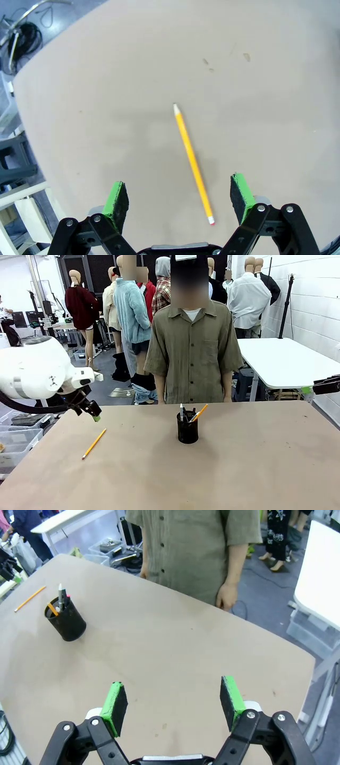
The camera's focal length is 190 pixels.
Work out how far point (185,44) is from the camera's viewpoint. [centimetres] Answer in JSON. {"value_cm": 24.2}
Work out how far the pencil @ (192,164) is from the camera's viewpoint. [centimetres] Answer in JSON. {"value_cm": 24.8}
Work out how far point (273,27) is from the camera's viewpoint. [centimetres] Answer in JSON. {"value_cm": 22.5}
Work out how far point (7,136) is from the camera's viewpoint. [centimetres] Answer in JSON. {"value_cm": 128.5}
